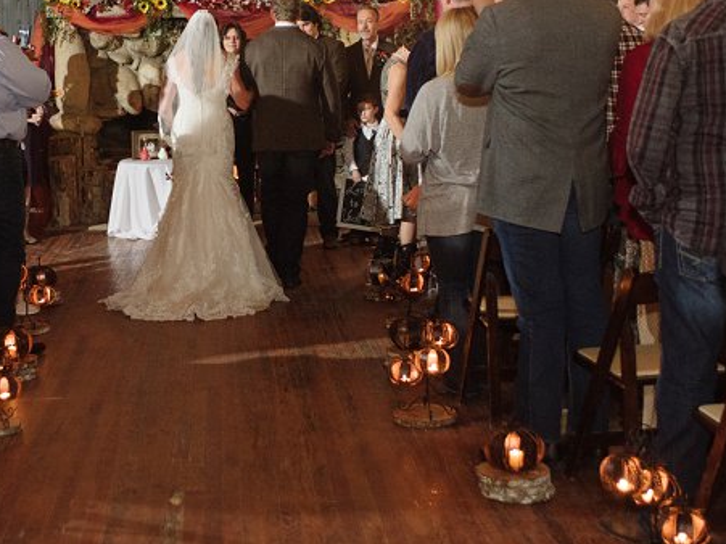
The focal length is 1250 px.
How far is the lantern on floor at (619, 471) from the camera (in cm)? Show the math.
Endpoints: (622, 449), (622, 499)
Real span ≈ 11.8 cm
Span in pixels = 499 − 449 = 50 px
Depth = focal length × real span / span in pixels = 1250 × 11.8 / 50 = 295.0 cm
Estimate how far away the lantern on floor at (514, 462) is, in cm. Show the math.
Endpoints: (474, 468), (551, 469)
Real span ≈ 21.9 cm
Span in pixels = √((551 − 474)² + (469 − 468)²) = 77 px
Depth = focal length × real span / span in pixels = 1250 × 21.9 / 77 = 355.5 cm
